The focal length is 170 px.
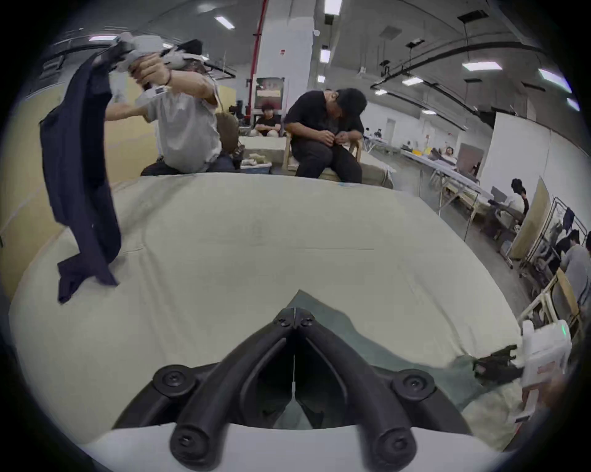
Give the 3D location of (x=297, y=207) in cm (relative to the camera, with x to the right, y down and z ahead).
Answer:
(0.6, -8.9, 52.7)

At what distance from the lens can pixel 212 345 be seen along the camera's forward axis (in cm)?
19.6

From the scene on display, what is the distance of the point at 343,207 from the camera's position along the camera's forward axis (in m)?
0.562

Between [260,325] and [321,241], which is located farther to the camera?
[321,241]

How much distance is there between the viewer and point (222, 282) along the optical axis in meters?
0.284

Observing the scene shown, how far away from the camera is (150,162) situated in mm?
1269

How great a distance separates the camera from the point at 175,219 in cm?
41.7

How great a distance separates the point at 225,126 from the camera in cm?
107.1

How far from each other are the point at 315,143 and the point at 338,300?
3.167 feet

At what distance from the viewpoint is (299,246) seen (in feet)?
1.261

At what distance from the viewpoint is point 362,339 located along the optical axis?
225 mm

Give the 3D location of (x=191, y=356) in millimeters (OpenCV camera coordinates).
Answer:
(-143, 165, 175)

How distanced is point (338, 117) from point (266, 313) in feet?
4.126

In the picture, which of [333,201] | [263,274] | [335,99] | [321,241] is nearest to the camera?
[263,274]

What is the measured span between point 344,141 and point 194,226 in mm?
1048

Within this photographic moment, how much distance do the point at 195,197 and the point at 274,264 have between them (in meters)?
0.405

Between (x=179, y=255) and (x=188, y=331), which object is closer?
(x=188, y=331)

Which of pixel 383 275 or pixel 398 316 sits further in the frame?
pixel 383 275

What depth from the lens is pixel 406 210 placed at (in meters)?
0.618

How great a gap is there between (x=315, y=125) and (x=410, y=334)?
48.00 inches

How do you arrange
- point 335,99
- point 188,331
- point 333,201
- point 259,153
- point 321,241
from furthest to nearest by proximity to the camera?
point 259,153, point 335,99, point 333,201, point 321,241, point 188,331

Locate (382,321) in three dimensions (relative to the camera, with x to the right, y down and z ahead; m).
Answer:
(0.146, 0.143, 0.250)

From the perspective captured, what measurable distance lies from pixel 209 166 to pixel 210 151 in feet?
0.272
